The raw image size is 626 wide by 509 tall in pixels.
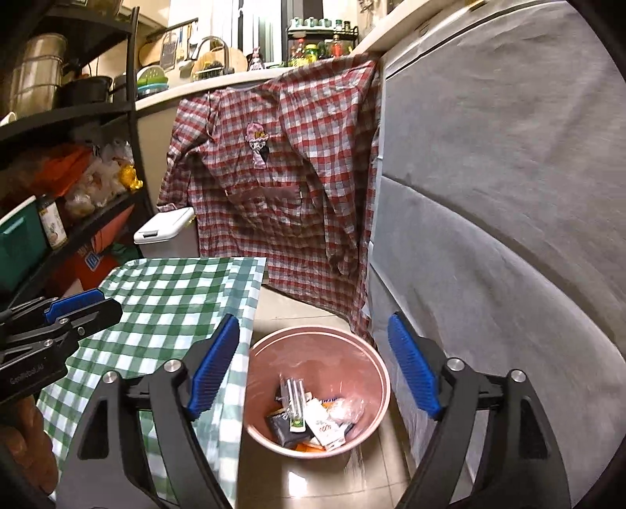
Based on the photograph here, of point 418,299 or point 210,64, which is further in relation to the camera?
point 210,64

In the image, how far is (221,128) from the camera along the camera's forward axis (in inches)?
27.60

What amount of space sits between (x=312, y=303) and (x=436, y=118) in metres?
0.752

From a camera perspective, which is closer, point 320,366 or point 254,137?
point 320,366

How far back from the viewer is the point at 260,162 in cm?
70.4

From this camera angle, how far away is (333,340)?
43.9cm

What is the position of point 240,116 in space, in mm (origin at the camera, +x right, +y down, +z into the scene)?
(-236, -457, 664)

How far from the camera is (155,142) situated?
71.5 centimetres

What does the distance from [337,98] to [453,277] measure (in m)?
0.447

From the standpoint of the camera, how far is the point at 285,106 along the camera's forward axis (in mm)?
541

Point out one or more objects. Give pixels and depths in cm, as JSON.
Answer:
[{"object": "pink bin", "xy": [376, 366], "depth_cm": 37.1}]

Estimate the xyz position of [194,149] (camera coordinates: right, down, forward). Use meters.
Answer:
(-0.417, -0.375, 0.712)

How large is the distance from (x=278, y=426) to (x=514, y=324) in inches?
17.76

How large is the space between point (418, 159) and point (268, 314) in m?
0.732

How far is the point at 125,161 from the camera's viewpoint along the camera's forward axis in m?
0.696

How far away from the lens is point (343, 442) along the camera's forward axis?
35.2 centimetres

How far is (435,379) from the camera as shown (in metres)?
0.067

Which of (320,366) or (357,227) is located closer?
(320,366)
